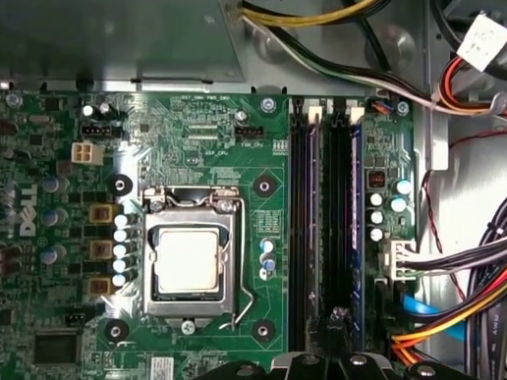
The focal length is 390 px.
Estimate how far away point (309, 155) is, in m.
0.205
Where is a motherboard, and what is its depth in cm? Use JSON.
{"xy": [171, 230], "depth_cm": 19.7}
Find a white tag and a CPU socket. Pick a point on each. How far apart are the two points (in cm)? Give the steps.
White tag: pixel (487, 37), depth ≈ 13.9 cm
CPU socket: pixel (191, 220), depth ≈ 19.8 cm
Offset in the image plane ≈ 14.2 cm
Depth offset = 19.8 − 13.9 = 5.9 cm
Straight-line distance = √(offset in the image plane² + depth offset²) = √(14.2² + 5.9²) = 15.4 cm
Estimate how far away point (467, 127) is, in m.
0.228
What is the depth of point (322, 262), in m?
0.202
